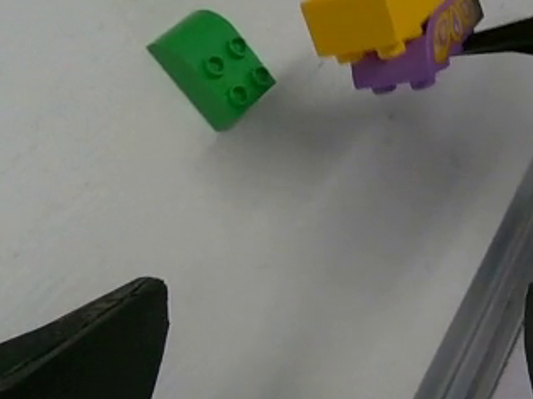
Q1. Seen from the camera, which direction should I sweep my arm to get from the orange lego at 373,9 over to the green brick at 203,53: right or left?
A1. left

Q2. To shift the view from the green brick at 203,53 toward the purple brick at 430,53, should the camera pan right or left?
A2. right

